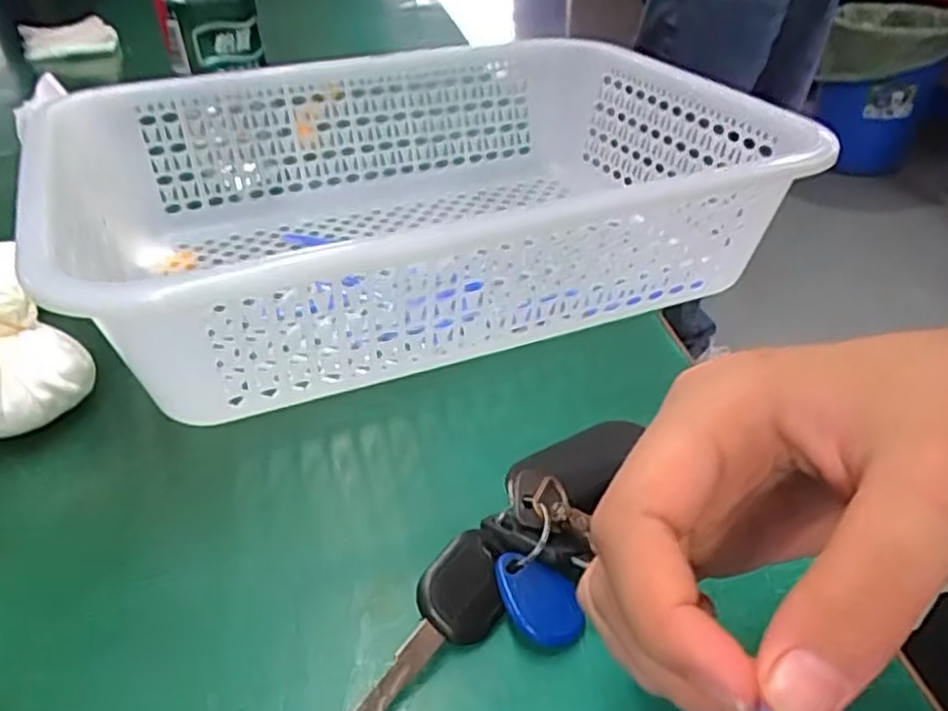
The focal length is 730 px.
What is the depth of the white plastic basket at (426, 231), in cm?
39.7
